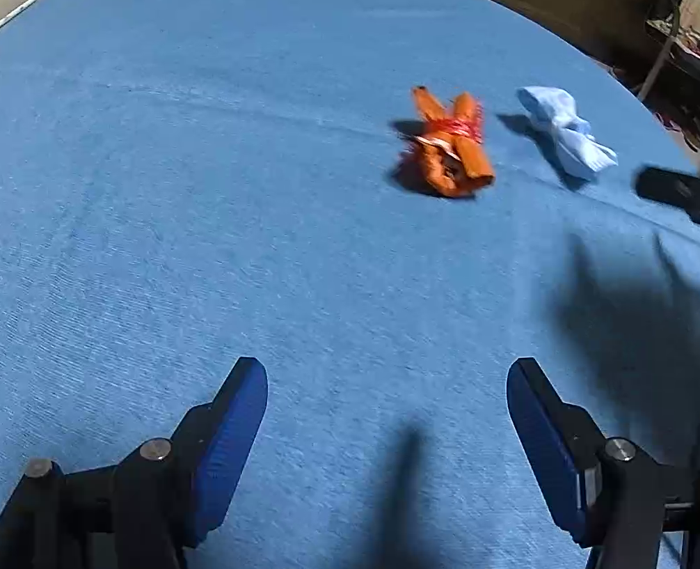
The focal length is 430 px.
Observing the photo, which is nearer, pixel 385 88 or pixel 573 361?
pixel 573 361

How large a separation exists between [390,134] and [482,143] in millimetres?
64

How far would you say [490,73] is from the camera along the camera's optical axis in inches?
12.86

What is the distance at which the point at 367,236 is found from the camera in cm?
20.6

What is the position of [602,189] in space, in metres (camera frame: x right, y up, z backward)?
(0.178, 0.065, -0.258)

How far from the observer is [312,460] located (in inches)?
5.78

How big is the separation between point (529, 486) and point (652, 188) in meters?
0.159

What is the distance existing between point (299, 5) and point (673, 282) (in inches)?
16.13

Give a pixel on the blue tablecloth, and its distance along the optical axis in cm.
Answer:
[177,195], 20.6 cm

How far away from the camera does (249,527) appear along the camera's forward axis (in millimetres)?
130

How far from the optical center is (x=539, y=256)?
8.45 inches

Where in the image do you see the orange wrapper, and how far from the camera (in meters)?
(448, 146), 0.219 meters

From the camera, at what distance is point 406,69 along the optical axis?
305mm

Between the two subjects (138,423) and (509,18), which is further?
(509,18)

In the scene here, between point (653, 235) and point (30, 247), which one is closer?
point (30, 247)

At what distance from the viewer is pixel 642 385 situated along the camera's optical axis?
177mm

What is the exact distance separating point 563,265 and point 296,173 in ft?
0.508

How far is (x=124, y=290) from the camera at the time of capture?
173 millimetres

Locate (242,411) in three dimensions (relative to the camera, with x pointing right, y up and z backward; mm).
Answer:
(-26, -31, -99)
